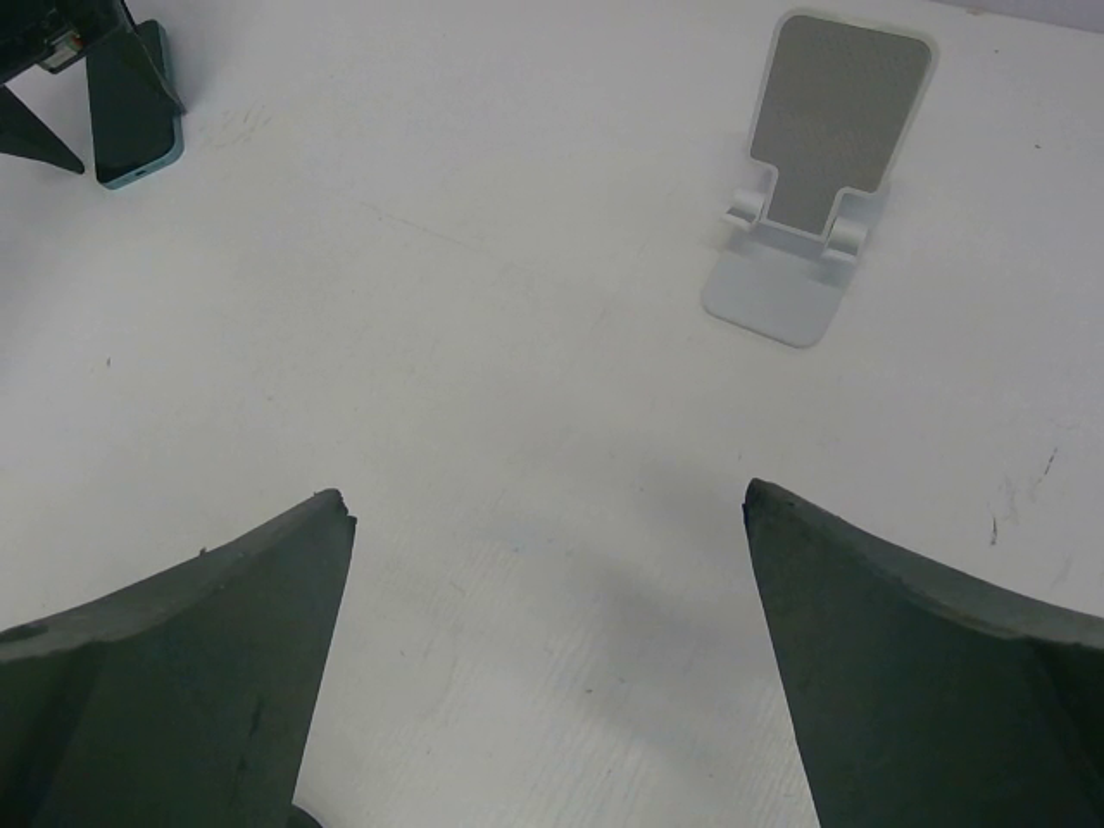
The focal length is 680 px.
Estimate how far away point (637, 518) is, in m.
0.34
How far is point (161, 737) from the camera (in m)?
0.08
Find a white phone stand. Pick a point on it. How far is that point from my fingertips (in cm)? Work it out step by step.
Where the fingertips would meet: at (547, 502), depth ≈ 14.9 cm
White phone stand: at (846, 85), depth ≈ 27.7 cm
Ahead = object depth − fingertip depth = 27.7 − 14.9 = 12.8 cm
Right of the fingertips ≈ 12.3 cm
Down from the fingertips ≈ -15.8 cm
Total distance = √(ahead² + right² + down²) = √(12.8² + 12.3² + (-15.8)²) = 23.8 cm
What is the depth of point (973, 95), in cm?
37.2
